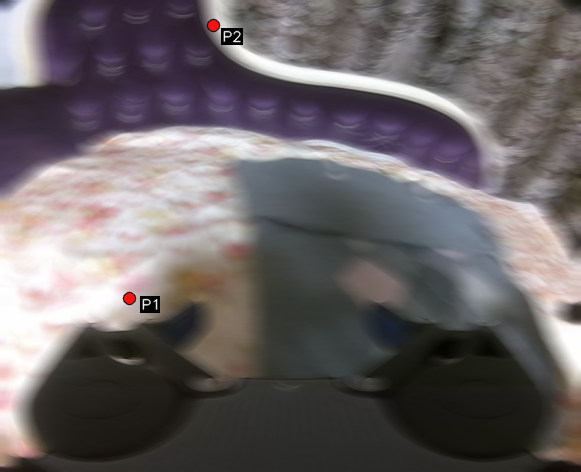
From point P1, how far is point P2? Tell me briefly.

Somewhere around 22.2 inches.

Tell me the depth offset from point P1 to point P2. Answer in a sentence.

That's about 9.3 inches.

